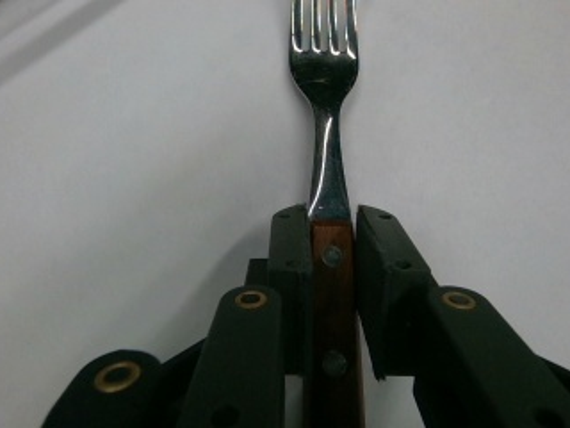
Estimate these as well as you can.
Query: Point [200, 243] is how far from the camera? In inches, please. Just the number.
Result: 4.7
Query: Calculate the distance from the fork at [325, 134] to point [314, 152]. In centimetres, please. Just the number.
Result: 0.6
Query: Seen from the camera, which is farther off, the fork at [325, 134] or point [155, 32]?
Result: point [155, 32]
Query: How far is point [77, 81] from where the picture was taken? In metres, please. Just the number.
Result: 0.138
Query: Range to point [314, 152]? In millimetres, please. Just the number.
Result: 122
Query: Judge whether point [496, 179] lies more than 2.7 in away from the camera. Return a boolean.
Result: True
